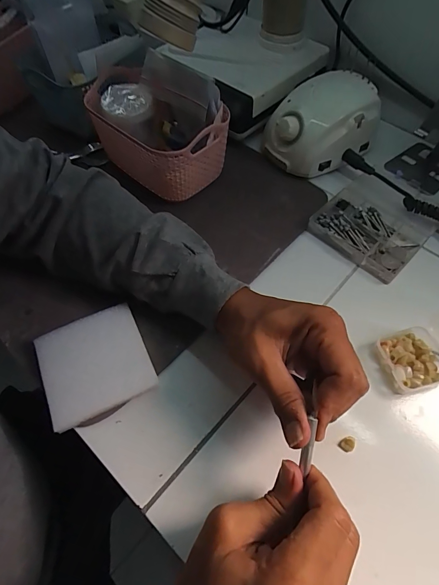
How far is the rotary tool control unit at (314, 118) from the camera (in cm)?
46.0
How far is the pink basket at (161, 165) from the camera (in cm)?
43.3
